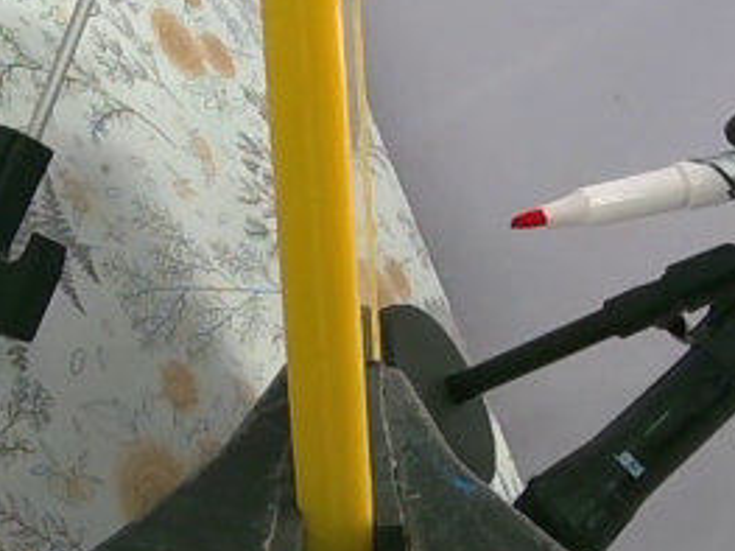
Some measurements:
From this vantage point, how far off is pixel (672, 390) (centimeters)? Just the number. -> 51.2
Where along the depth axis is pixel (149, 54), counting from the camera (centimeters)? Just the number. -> 51.7
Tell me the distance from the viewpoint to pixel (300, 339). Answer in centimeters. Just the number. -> 9.0
